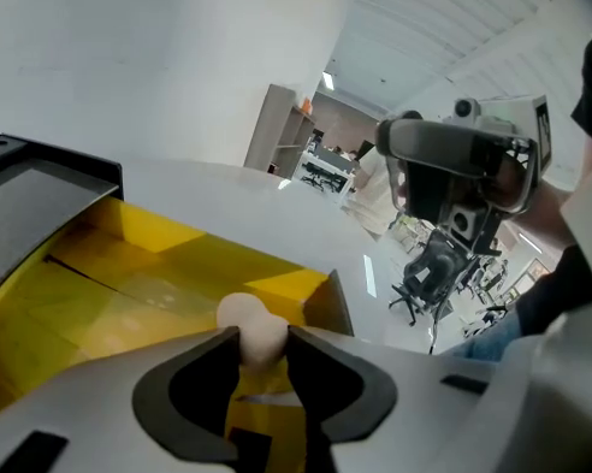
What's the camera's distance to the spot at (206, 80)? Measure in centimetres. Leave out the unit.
38.4

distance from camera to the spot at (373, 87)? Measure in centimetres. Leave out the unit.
324.1

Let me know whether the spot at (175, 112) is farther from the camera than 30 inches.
Nope

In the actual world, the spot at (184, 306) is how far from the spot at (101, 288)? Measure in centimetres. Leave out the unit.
6.7

